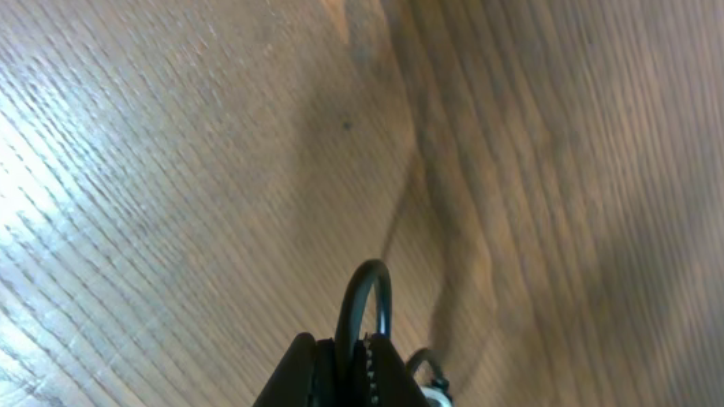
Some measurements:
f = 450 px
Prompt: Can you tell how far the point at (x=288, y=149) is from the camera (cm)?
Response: 18.3 cm.

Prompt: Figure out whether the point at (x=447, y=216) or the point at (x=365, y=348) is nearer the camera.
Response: The point at (x=365, y=348).

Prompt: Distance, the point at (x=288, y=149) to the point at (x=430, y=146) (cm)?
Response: 6.6 cm.

